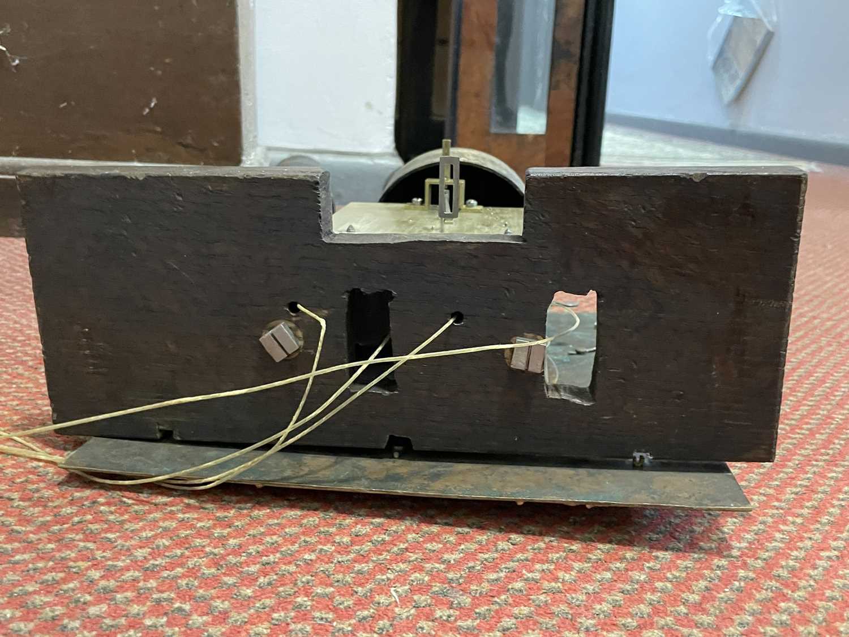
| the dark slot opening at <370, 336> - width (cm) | 1.9 |
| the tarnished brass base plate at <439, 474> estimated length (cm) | 29.0 |
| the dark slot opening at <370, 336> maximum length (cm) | 4.6 |
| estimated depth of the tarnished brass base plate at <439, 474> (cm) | 47.6 |
